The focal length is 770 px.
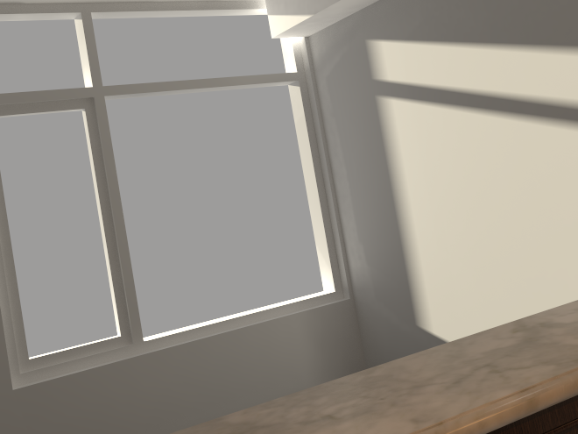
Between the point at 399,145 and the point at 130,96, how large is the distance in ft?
5.77

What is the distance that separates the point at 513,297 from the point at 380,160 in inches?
51.1

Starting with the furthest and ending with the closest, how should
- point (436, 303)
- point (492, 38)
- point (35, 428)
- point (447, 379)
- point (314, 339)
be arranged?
point (314, 339) → point (436, 303) → point (35, 428) → point (492, 38) → point (447, 379)

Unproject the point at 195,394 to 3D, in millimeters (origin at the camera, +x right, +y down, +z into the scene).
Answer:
(-578, 1099, 4928)

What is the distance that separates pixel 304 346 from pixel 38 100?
2360mm

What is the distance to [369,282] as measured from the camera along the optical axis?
17.6 feet

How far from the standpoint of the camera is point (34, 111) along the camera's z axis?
461cm

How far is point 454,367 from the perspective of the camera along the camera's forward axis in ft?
3.71

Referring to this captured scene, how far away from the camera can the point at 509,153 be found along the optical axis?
4.04m

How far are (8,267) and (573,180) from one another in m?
3.12

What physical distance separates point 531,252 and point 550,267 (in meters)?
0.14

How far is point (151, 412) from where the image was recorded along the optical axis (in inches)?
188

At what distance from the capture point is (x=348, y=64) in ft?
16.9

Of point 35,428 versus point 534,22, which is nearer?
point 534,22

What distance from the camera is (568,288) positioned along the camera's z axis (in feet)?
12.7

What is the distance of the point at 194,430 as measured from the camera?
105cm

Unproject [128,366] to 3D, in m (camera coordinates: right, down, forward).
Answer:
(-0.96, 0.88, 4.72)

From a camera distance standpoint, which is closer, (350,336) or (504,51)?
(504,51)

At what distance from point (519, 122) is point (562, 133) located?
0.28 m

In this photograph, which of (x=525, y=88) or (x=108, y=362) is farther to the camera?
(x=108, y=362)

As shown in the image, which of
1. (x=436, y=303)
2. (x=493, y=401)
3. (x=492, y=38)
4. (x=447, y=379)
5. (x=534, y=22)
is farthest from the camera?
(x=436, y=303)

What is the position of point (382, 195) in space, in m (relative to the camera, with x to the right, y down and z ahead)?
(0.61, -0.14, 5.07)

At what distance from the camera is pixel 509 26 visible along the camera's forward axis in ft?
12.7
